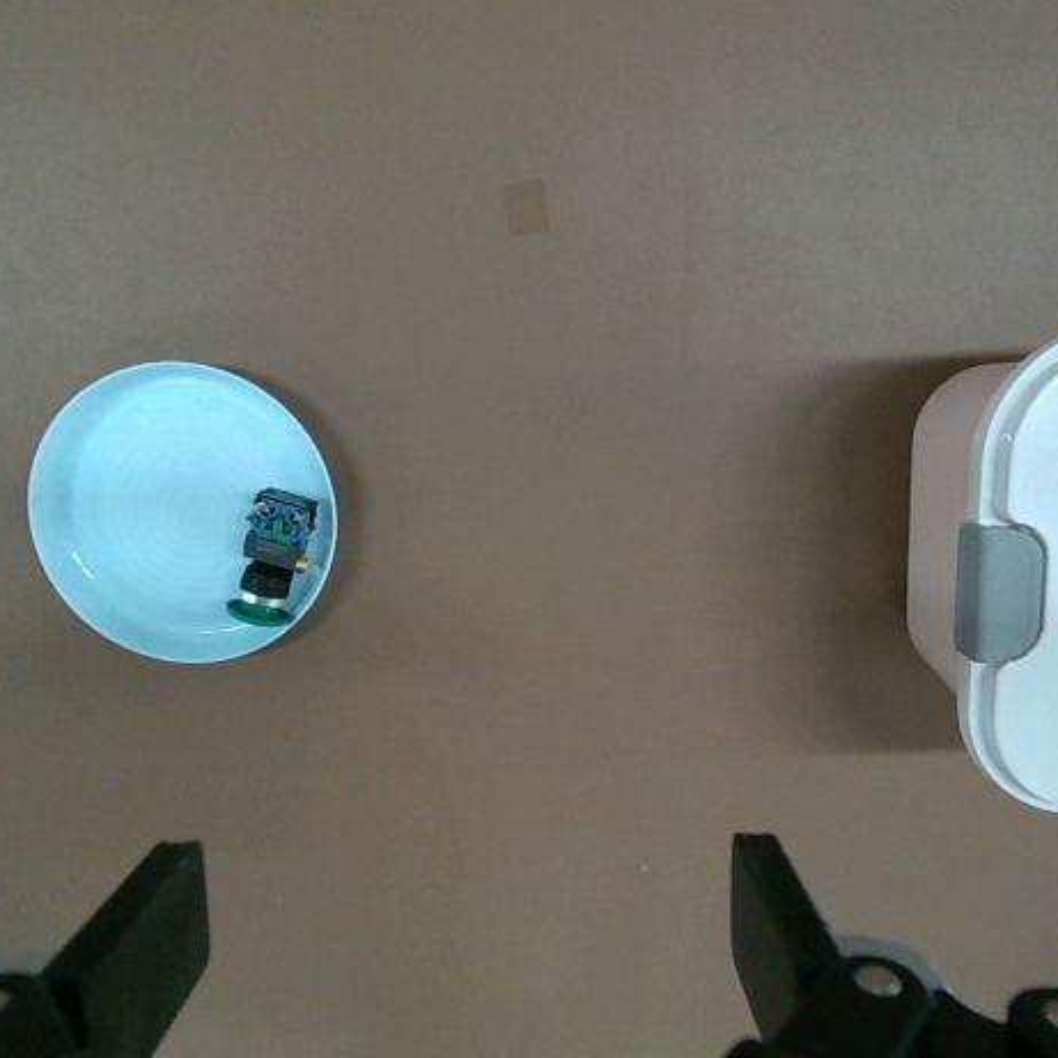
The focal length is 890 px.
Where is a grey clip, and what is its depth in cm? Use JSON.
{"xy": [1004, 588], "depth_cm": 40.4}
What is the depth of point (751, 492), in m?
0.551
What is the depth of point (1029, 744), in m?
0.421
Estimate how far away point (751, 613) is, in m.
0.567
